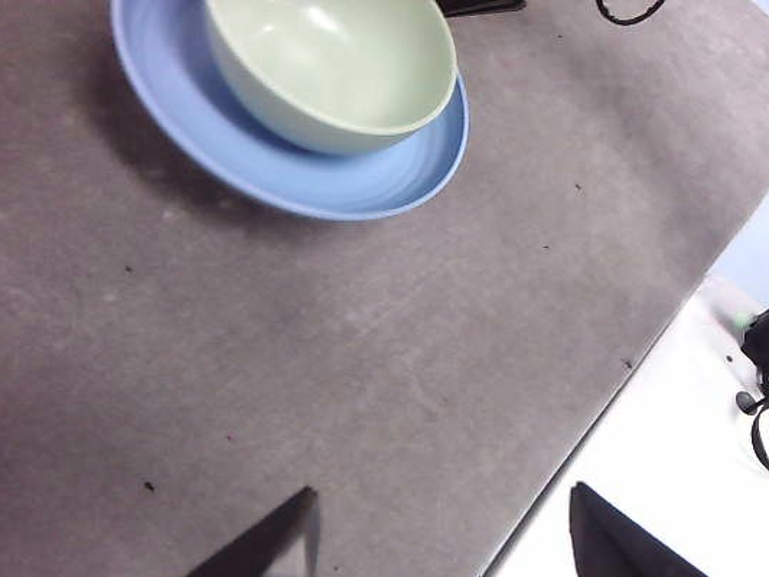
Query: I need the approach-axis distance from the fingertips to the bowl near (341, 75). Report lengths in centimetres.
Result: Roughly 39.0 centimetres
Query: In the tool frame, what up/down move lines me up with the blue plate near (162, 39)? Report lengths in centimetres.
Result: Up by 10.5 centimetres
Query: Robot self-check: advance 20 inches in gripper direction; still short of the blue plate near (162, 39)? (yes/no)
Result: No
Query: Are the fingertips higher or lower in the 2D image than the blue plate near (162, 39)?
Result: Lower
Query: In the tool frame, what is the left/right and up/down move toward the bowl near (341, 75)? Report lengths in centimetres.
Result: Left by 7.4 centimetres, then up by 8.8 centimetres
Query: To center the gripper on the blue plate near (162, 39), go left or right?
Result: Left
